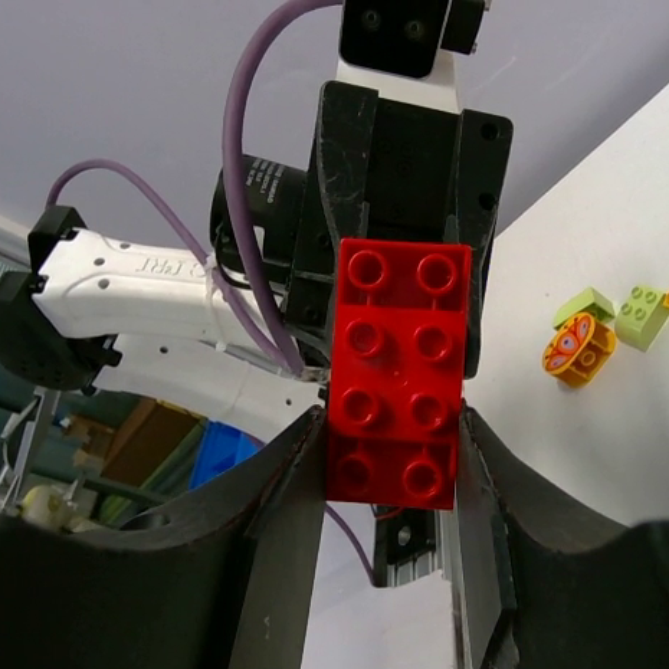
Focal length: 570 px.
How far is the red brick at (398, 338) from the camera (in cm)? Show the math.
Physical size ≈ 6.1 cm
Edge pixels: (388, 505), (405, 242)
Size in the image = sqrt((405 - 388)^2 + (505 - 242)^2) = 264 px
Distance = focal length * physical size / size in the image = 570 * 6.1 / 264 = 13.2 cm
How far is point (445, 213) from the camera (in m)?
0.230
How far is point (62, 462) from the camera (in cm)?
435.8
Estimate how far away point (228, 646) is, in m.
0.066
